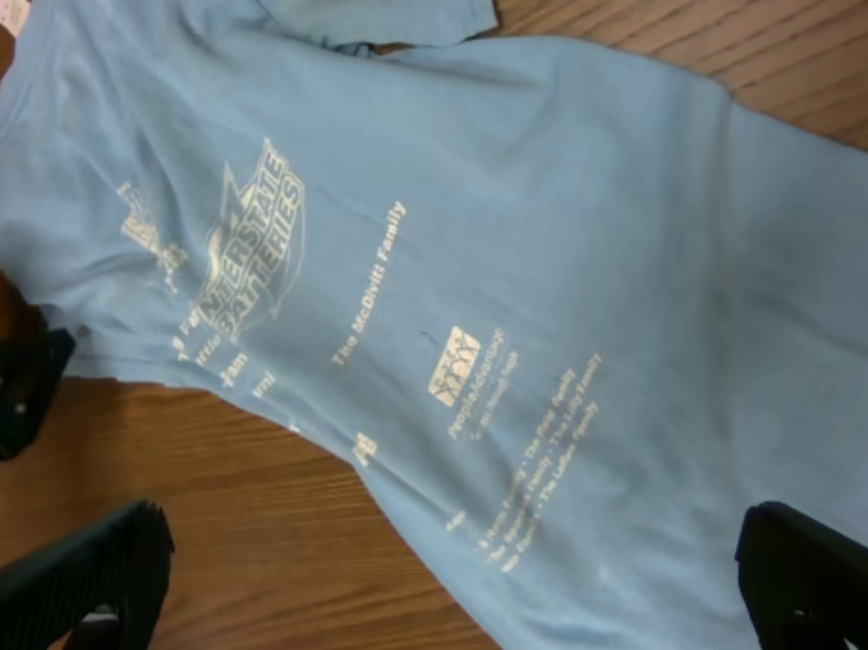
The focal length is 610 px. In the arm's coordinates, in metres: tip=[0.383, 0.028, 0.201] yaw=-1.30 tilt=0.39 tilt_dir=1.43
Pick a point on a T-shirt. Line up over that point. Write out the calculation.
T-shirt: at (628, 314)
Going straight down, the gripper lands at: (615, 268)
Gap right in the picture ≈ 0.007 m
Gap up in the picture ≈ -0.022 m
Picture right, in the arm's axes = (cos(yaw), sin(yaw)) = (cos(-1.30), sin(-1.30)) = (0.267, -0.964)
Picture up, in the arm's axes = (-sin(yaw), cos(yaw)) = (0.964, 0.267)
Move = gap right · picture right + gap up · picture up = 0.007 · (0.267, -0.964) + (-0.022) · (0.964, 0.267) = (-0.019, -0.013) m
Target = tip + move = (0.383, 0.028) + (-0.019, -0.013) = (0.364, 0.015) m
Distance to move = √((-0.019)² + (-0.013)²) = 0.023 m
Lined up before moving (within 0.02 m)? 0.023 ≥ 0.02, so no
